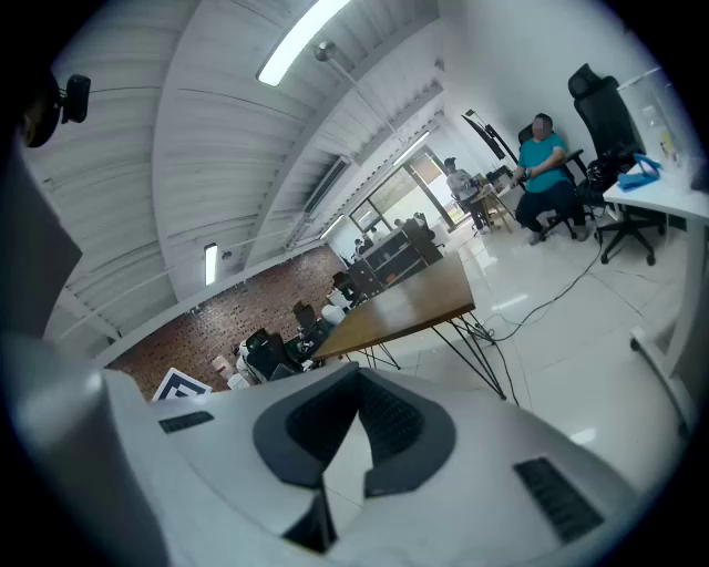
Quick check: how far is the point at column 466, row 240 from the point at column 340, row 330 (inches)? About 115.1 in
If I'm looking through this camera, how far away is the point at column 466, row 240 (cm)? About 273.5 cm
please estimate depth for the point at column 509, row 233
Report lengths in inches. About 70.1 in
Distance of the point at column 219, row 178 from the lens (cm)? About 138.1 cm
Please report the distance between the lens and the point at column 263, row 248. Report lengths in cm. About 342.7 cm
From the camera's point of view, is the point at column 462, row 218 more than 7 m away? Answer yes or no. No
